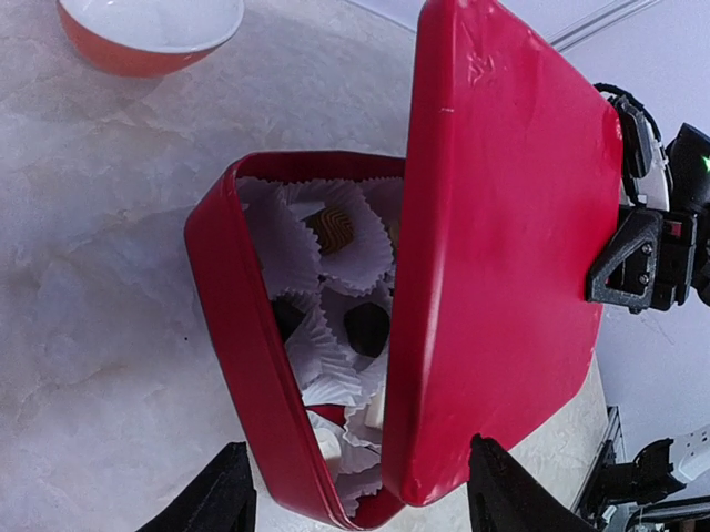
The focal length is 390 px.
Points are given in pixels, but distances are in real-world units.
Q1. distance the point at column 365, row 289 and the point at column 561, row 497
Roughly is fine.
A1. 0.42 meters

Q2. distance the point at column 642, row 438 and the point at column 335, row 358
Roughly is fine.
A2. 0.79 meters

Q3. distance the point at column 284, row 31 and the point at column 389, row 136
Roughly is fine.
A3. 0.14 meters

